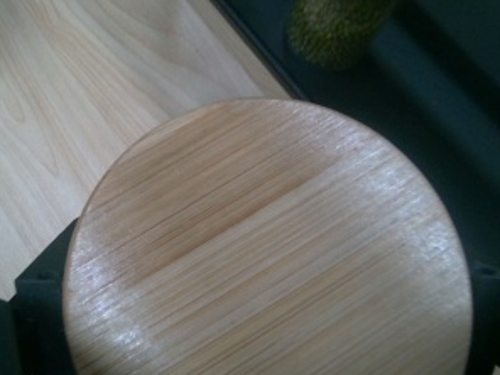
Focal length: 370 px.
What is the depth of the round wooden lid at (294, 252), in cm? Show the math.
Physical span: about 7.5 cm
Endpoints: (68, 252), (461, 252)
Span in pixels = 461 - 68 = 393 px
Distance from the camera = focal length * physical span / span in pixels = 370 * 7.5 / 393 = 7.1 cm
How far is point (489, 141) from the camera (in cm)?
25.8
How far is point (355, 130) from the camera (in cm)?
7.2
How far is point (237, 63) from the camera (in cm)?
26.2
